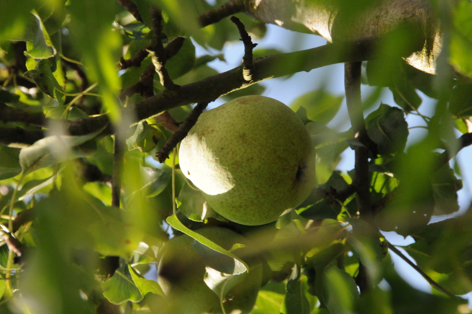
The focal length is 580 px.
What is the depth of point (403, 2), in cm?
31.9
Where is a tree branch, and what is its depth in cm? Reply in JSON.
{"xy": [235, 80], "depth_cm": 33.5}
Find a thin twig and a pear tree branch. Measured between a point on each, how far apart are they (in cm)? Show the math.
Thin twig: pixel (159, 51), depth ~ 31.9 cm
Pear tree branch: pixel (246, 49), depth ~ 31.2 cm
Gap across the image ~ 4.7 cm
Depth gap = 31.9 - 31.2 = 0.7 cm
Total distance = sqrt(gap across the image**2 + depth gap**2) = sqrt(4.7**2 + 0.7**2) = 4.8 cm
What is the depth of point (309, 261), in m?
0.440
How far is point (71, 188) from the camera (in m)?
0.192
